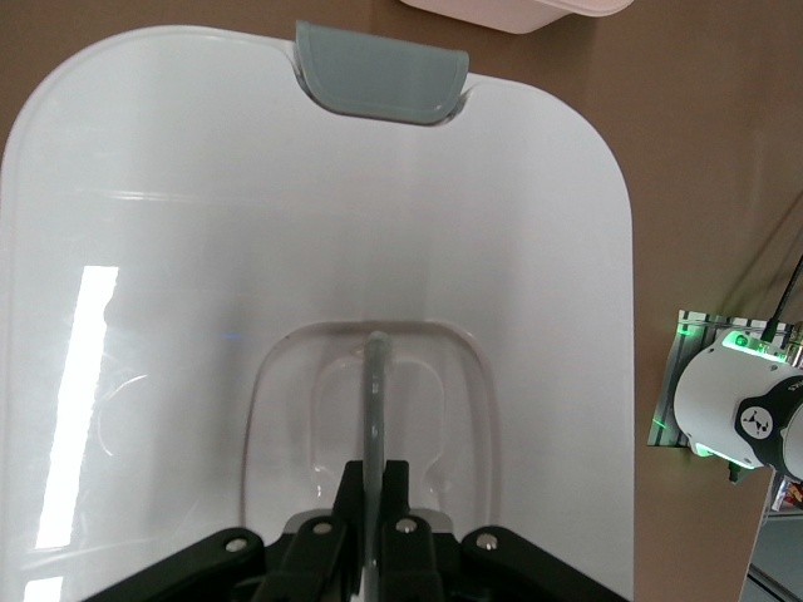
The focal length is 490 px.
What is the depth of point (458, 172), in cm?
20.3
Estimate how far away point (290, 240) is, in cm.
19.5
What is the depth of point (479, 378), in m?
0.22
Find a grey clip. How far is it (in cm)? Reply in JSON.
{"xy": [358, 74], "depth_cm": 18.6}
